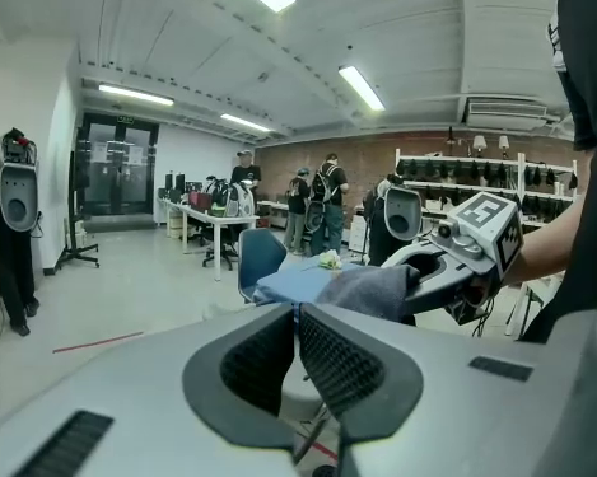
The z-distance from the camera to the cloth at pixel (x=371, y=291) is 0.18 m.
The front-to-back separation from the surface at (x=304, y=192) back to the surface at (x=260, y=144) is 2.21 m.
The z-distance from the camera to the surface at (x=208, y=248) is 3.34 m.
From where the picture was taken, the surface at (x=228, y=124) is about 4.36 m away.
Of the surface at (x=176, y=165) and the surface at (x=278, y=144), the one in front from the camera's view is the surface at (x=176, y=165).
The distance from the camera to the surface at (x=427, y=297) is 0.18 m.
